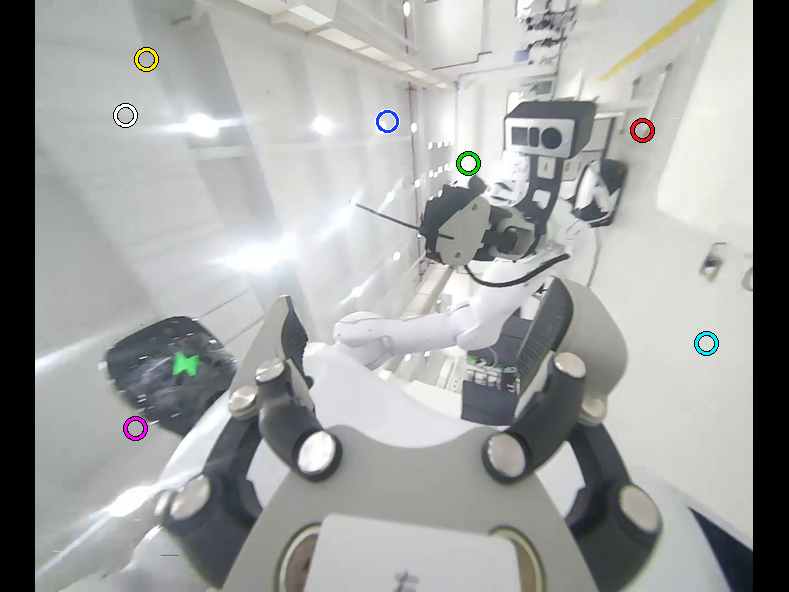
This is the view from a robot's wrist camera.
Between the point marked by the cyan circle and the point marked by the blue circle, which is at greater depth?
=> point marked by the blue circle
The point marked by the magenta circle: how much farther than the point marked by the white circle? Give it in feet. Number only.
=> 2.1
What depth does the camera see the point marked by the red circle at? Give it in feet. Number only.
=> 7.4
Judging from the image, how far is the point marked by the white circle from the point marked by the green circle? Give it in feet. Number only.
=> 22.1
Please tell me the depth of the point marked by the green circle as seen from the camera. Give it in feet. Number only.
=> 23.6
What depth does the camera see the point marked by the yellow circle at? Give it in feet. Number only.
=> 7.1
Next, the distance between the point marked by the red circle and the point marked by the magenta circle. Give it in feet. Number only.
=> 19.4
